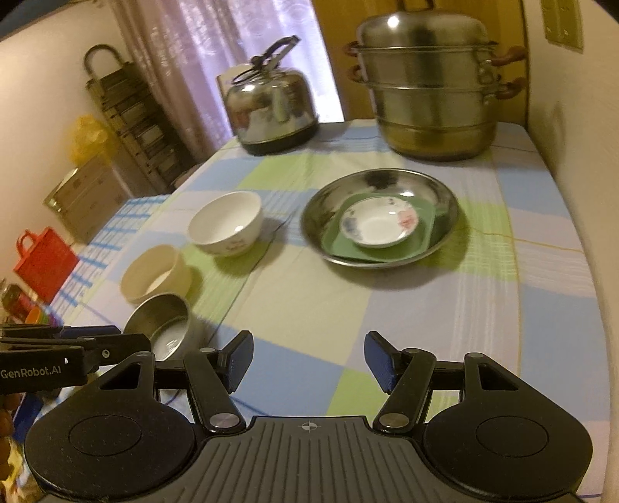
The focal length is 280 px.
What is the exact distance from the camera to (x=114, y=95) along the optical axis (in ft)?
5.197

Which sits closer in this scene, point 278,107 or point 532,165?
point 532,165

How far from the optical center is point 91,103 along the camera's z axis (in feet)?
4.759

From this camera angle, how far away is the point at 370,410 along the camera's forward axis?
0.226m

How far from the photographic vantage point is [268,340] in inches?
12.04

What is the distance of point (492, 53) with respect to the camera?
0.297 metres

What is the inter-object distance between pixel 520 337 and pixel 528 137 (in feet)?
1.693

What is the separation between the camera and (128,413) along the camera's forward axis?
52 mm

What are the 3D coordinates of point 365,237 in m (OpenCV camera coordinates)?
(0.079, -0.040, 0.373)

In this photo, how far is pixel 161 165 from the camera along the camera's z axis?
6.855ft

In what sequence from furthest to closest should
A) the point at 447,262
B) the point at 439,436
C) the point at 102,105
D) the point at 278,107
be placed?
the point at 102,105, the point at 278,107, the point at 447,262, the point at 439,436

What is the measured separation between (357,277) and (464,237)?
0.493 feet

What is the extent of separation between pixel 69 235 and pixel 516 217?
2.167m

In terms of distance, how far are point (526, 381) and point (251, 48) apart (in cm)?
185.9

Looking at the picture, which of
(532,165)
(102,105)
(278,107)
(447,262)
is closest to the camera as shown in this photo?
(447,262)

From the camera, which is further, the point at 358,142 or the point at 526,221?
the point at 358,142

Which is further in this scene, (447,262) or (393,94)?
(393,94)

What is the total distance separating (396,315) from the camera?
282 millimetres

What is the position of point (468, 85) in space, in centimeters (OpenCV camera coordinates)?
(25.4, -28.3, 32.9)

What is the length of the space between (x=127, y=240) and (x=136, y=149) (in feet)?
3.687

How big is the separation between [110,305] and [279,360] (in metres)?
0.335

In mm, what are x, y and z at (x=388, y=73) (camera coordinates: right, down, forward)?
(135, -316, 378)

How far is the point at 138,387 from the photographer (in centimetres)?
6.3
